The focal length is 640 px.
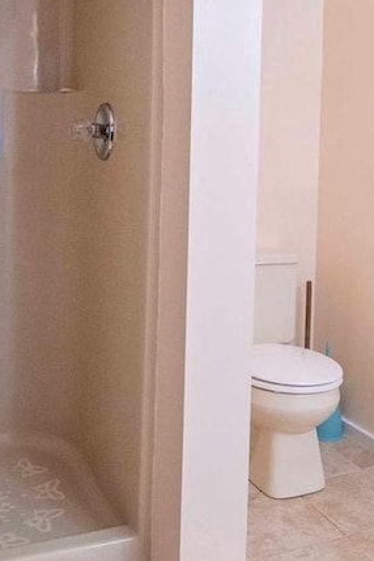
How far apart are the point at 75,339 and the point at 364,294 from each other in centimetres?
123

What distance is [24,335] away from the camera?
268cm

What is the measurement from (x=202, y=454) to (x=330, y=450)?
1.29 metres

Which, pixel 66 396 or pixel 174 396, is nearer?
pixel 174 396

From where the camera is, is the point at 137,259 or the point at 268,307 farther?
the point at 268,307

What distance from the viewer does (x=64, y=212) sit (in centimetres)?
263

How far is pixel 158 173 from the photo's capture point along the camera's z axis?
5.56ft

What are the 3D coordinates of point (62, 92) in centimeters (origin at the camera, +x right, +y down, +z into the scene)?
(-50, -76, 247)

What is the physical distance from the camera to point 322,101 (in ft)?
9.61

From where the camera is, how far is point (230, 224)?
159cm

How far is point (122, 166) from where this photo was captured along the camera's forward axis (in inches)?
77.8

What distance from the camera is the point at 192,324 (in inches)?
63.1

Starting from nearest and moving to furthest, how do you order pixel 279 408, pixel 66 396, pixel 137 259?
1. pixel 137 259
2. pixel 279 408
3. pixel 66 396

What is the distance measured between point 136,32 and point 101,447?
1.40 meters

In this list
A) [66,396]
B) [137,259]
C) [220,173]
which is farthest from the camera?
[66,396]

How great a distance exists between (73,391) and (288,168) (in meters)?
1.37

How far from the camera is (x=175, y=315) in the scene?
165cm

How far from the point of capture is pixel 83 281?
8.31 ft

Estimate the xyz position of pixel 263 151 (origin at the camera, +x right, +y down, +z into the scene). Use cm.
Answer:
(34, -59, 284)

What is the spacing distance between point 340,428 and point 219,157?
1.75 m

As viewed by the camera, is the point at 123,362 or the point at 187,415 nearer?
the point at 187,415

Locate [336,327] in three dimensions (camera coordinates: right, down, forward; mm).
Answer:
(671, 197, 2962)

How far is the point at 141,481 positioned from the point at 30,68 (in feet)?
5.33
